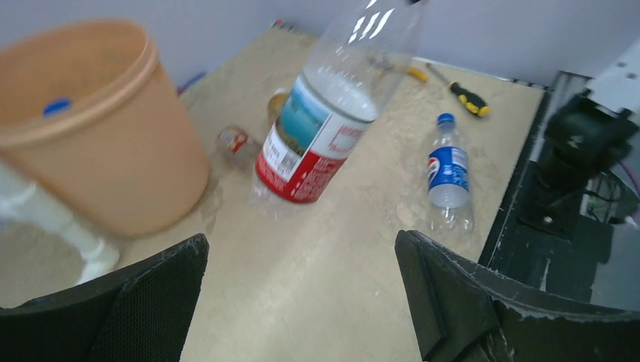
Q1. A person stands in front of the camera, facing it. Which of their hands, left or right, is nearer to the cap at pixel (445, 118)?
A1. Left

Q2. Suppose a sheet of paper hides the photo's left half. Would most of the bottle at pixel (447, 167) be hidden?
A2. No

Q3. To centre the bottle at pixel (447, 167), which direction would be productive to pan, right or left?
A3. Right

